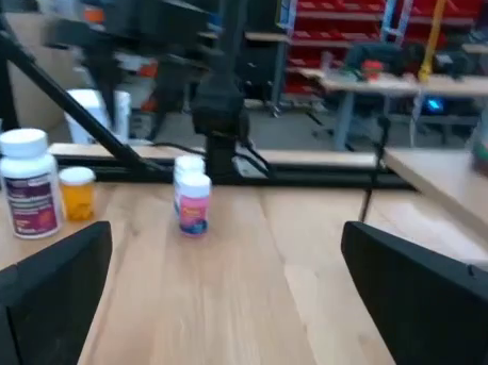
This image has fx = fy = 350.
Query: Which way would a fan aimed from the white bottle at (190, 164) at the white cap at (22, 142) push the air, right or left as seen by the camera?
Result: Left
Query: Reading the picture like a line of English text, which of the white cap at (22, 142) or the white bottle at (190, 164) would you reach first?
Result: The white cap
